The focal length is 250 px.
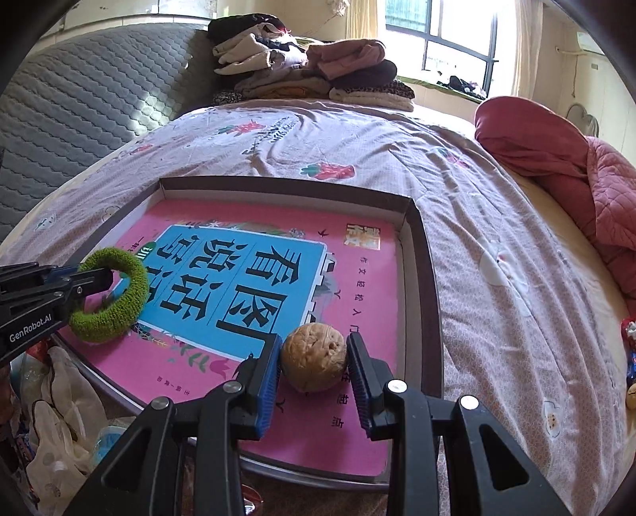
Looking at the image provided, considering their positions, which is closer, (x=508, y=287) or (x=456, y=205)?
(x=508, y=287)

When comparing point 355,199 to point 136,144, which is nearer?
point 355,199

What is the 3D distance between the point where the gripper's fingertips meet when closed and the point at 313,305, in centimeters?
3.6

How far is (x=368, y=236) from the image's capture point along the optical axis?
0.210 metres

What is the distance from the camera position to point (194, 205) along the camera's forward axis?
250 mm

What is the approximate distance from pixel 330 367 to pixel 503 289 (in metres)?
0.168

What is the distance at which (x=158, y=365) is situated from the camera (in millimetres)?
121

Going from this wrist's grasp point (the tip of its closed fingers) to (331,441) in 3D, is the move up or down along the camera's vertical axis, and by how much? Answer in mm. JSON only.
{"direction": "down", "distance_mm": 42}

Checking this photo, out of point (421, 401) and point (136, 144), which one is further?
point (136, 144)

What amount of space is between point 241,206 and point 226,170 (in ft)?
0.387

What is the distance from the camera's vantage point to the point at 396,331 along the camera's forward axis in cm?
14.4

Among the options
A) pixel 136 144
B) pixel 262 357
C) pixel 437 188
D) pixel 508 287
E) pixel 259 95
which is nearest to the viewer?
pixel 262 357

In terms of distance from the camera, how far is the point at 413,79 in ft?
5.794

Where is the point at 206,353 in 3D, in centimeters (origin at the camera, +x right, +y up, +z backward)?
(-6.5, -4.5, -13.0)

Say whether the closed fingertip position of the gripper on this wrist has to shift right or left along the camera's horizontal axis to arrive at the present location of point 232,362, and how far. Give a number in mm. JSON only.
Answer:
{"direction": "left", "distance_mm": 49}

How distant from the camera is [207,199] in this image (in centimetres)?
25.5

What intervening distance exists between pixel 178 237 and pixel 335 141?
32.9 cm

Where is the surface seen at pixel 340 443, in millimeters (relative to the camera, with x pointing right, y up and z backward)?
(12, -80, -98)

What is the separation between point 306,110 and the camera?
22.33 inches

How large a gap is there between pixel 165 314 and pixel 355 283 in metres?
0.138

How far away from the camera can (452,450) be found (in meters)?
0.052

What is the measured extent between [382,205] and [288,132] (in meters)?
0.326

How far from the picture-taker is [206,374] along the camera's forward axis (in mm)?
121

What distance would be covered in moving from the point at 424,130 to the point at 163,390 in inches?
27.04

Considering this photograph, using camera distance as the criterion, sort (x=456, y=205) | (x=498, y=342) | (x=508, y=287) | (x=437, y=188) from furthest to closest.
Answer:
(x=437, y=188) → (x=456, y=205) → (x=508, y=287) → (x=498, y=342)

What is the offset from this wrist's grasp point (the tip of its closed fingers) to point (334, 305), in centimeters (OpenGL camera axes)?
(1.1, 1.8, -3.0)

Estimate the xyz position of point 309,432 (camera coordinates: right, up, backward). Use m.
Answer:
(-0.003, -0.075, -0.102)
